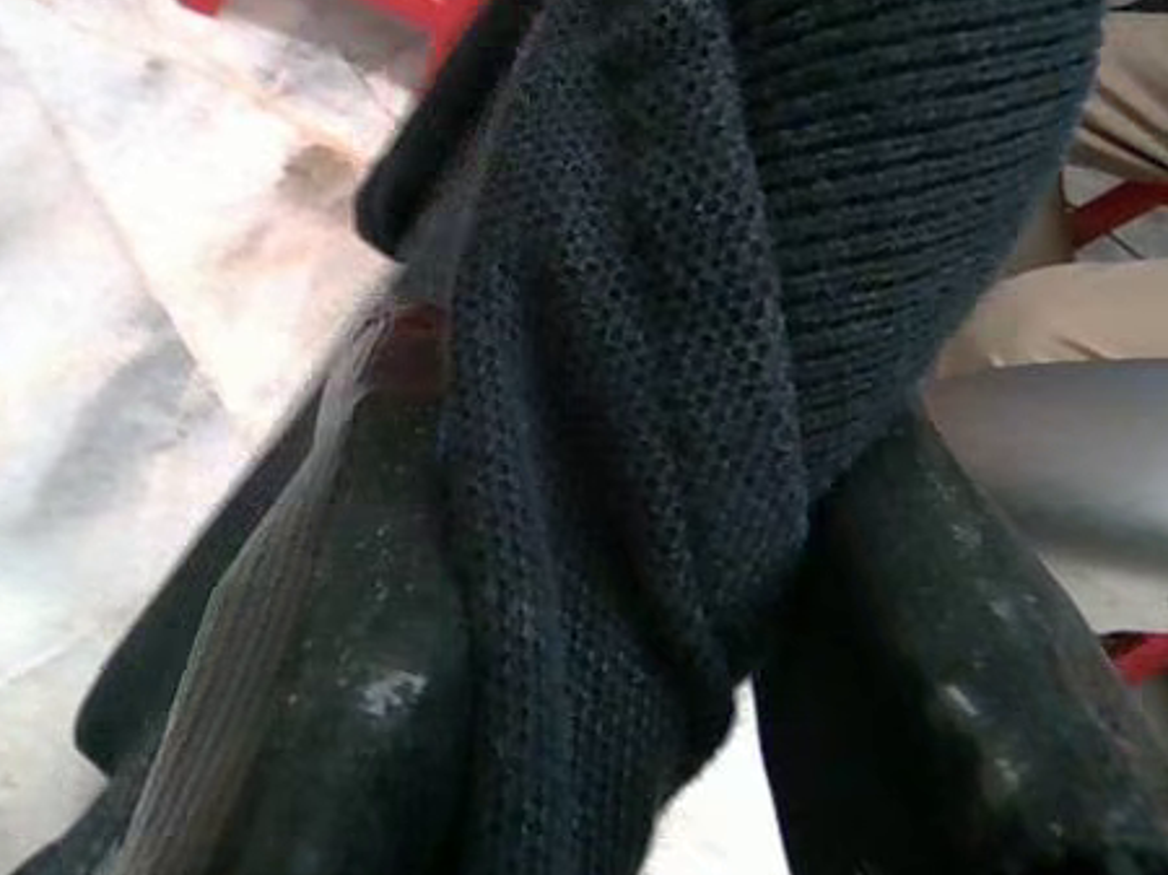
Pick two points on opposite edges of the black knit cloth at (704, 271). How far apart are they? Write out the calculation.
Real size: about 3.0 cm
Edge pixels: (484, 142), (909, 392)
Size in pixels = sqrt((909 - 484)^2 + (392 - 142)^2) = 493 px
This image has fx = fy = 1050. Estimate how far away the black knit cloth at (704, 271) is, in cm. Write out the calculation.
Distance from the camera = focal length * real size / size in pixels = 1050 * 3.0 / 493 = 6.4 cm
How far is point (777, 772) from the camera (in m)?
0.065
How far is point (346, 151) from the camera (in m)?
1.041
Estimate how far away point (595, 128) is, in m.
0.060
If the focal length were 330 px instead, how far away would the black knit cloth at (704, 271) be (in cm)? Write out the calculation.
Distance from the camera = focal length * real size / size in pixels = 330 * 3.0 / 493 = 2.0 cm
